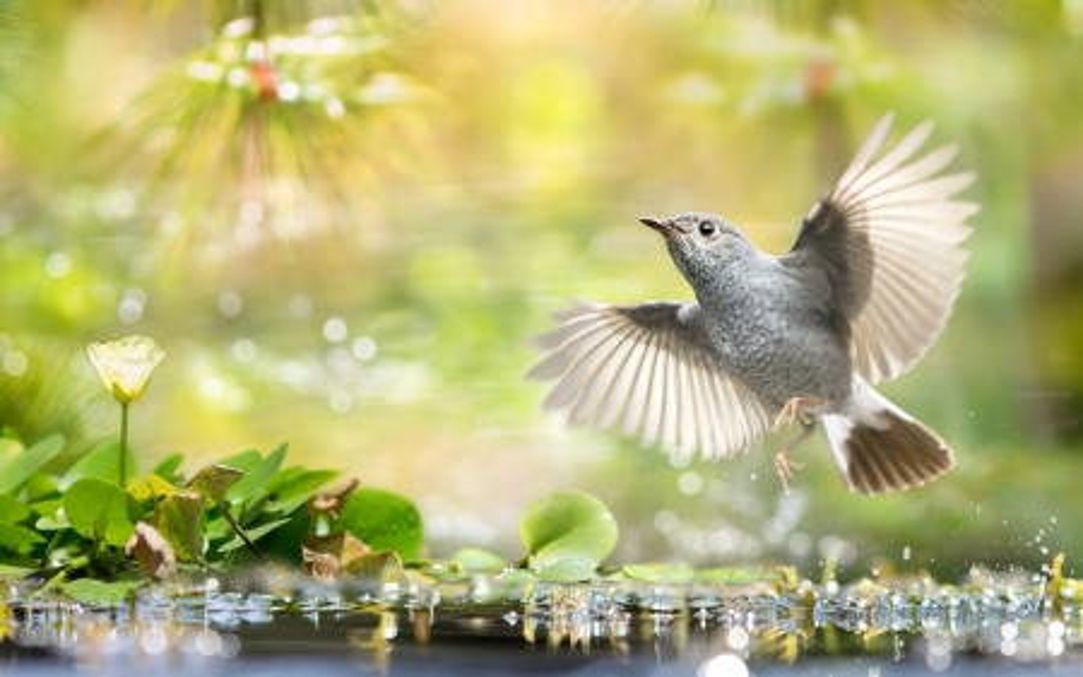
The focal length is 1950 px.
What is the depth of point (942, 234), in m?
0.613
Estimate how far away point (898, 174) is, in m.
0.613
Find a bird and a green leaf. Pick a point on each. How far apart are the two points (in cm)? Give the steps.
Bird: pixel (783, 326), depth ≈ 63.5 cm
Green leaf: pixel (569, 531), depth ≈ 66.3 cm
Difference in the image plane ≈ 9.8 cm
Depth difference = 66.3 - 63.5 = 2.8 cm
Total distance = sqrt(difference in the image plane^2 + depth difference^2) = sqrt(9.8^2 + 2.8^2) = 10.2 cm
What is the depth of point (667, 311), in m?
0.691
